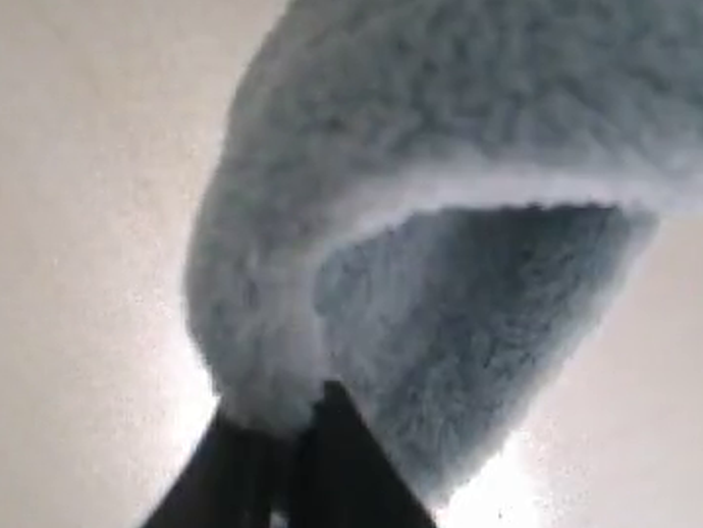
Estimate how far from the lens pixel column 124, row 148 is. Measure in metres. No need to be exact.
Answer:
~0.15 m
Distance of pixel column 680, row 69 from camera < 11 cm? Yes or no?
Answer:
yes
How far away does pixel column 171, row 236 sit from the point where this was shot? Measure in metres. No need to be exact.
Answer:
~0.17 m
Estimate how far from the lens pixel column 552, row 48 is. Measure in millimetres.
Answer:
~86 mm
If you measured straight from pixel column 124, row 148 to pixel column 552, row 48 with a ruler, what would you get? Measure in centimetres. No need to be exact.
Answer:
~8 cm
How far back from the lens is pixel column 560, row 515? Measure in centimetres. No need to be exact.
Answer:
~33 cm
